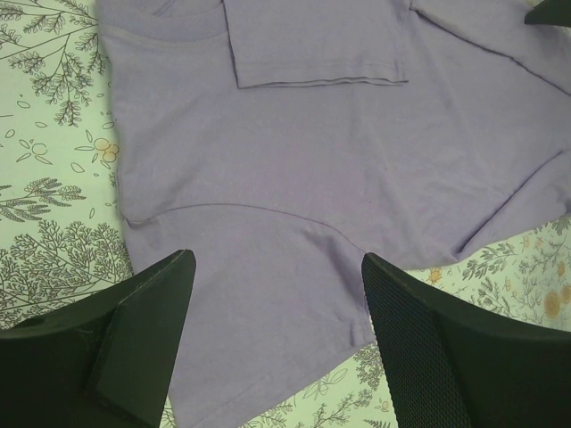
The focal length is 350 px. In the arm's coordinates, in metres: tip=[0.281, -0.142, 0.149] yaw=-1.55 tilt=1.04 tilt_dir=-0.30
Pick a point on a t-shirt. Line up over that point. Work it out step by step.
T-shirt: at (302, 135)
Going straight down, the gripper lands at: (195, 252)
Gap right in the picture ~ 0.090 m
Gap up in the picture ~ 0.102 m
Picture right, in the arm's axes = (cos(yaw), sin(yaw)) = (cos(-1.55), sin(-1.55)) = (0.021, -1.000)
Picture up, in the arm's axes = (-sin(yaw), cos(yaw)) = (1.000, 0.021)
Move = gap right * picture right + gap up * picture up = 0.090 * (0.021, -1.000) + 0.102 * (1.000, 0.021) = (0.104, -0.088) m
Target = tip + move = (0.281, -0.142) + (0.104, -0.088) = (0.385, -0.230) m
Distance to move = sqrt(0.104**2 + (-0.088)**2) = 0.136 m
Already lined up (within 0.02 m)? 0.136 >= 0.02, so no
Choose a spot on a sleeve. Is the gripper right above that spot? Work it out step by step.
Sleeve: at (288, 42)
Going straight down, the gripper lands at: (195, 252)
Gap right in the picture ~ 0.077 m
Gap up in the picture ~ 0.184 m
Picture right, in the arm's axes = (cos(yaw), sin(yaw)) = (cos(-1.55), sin(-1.55)) = (0.021, -1.000)
Picture up, in the arm's axes = (-sin(yaw), cos(yaw)) = (1.000, 0.021)
Move = gap right * picture right + gap up * picture up = 0.077 * (0.021, -1.000) + 0.184 * (1.000, 0.021) = (0.186, -0.073) m
Target = tip + move = (0.281, -0.142) + (0.186, -0.073) = (0.467, -0.215) m
Distance to move = sqrt(0.186**2 + (-0.073)**2) = 0.200 m
Lined up (within 0.02 m)? 0.200 >= 0.02, so no
